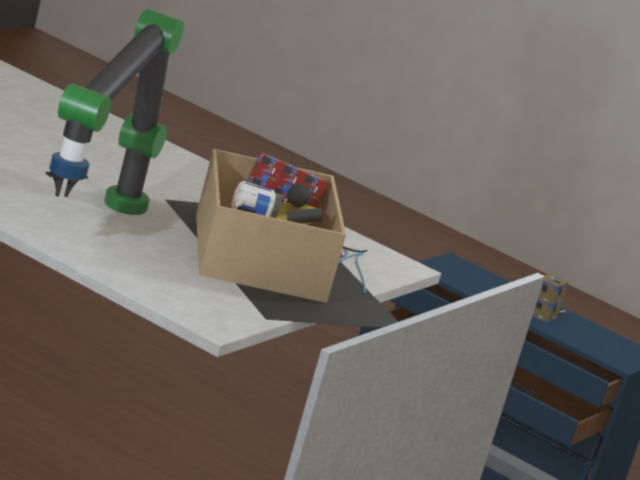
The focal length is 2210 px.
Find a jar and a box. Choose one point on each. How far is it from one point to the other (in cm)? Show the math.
Jar: pixel (256, 200), depth: about 508.7 cm
Box: pixel (284, 178), depth: about 526.9 cm
Gap across the image: about 8.3 cm
Depth gap = 526.9 - 508.7 = 18.2 cm
Distance = sqrt(gap across the image^2 + depth gap^2) = sqrt(8.3^2 + 18.2^2) = 20.0 cm
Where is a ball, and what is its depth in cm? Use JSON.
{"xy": [298, 195], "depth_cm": 521.3}
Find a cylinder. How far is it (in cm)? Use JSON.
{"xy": [304, 215], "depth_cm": 509.8}
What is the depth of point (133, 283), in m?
4.863
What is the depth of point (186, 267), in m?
5.034
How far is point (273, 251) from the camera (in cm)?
499.9
